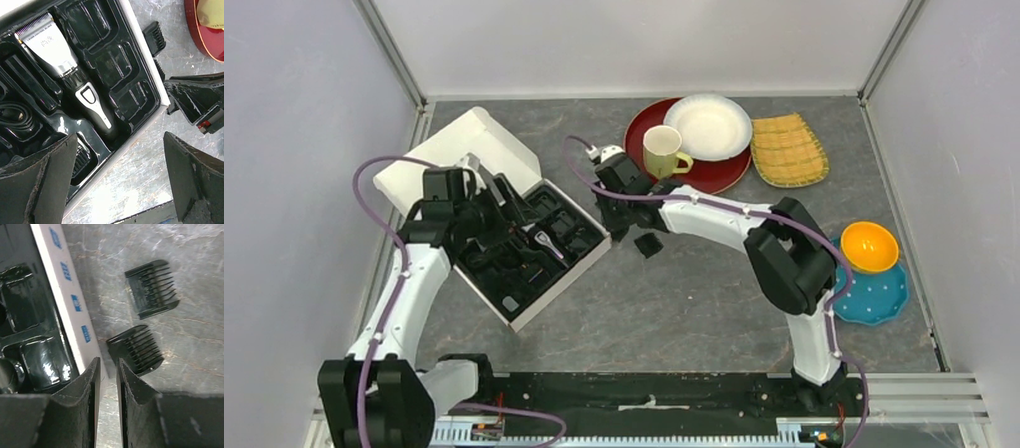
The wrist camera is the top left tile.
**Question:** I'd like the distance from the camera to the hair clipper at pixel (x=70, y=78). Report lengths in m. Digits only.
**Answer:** 0.208

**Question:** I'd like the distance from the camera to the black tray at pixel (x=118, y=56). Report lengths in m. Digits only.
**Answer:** 0.234

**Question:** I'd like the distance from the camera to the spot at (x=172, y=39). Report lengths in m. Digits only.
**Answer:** 0.347

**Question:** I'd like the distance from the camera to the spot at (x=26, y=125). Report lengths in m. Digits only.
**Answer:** 0.210

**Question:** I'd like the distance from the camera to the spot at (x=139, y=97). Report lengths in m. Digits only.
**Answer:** 0.269

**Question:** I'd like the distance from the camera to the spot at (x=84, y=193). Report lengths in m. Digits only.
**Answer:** 0.246

